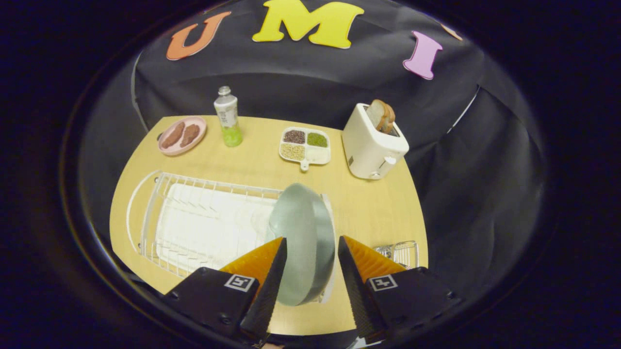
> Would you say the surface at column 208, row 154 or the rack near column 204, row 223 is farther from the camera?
The surface at column 208, row 154
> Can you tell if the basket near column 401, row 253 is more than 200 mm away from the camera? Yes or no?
Yes
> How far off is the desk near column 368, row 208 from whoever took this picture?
449 mm
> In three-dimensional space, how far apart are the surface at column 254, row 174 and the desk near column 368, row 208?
355 mm
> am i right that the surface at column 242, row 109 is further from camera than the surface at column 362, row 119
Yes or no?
Yes
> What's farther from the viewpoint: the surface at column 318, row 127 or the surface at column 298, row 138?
The surface at column 318, row 127
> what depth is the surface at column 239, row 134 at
440 mm
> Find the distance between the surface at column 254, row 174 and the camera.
419 mm
